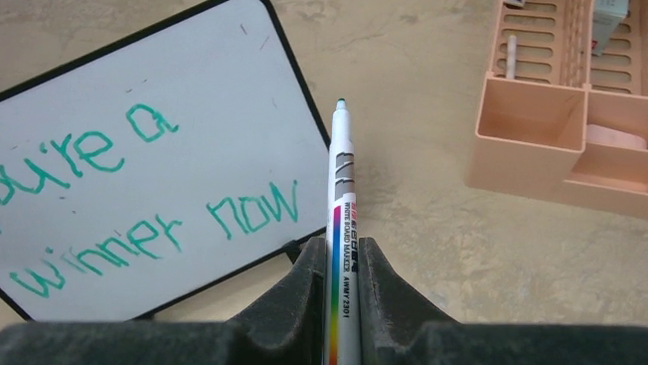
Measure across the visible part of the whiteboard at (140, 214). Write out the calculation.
Physical span ≈ 20.8 cm
Opposite edges: (73, 61), (178, 298)
Span in the image = √((178 − 73)² + (298 − 61)²) = 259 px
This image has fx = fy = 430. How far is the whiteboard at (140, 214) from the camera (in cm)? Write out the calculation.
Distance from the camera = focal length × physical span / span in the image = 430 × 20.8 / 259 = 34.5 cm
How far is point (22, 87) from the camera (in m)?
0.289
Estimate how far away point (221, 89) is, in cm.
32.1
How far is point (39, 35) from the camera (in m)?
0.618
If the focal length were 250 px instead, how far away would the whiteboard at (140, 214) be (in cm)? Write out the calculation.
Distance from the camera = focal length × physical span / span in the image = 250 × 20.8 / 259 = 20.1 cm
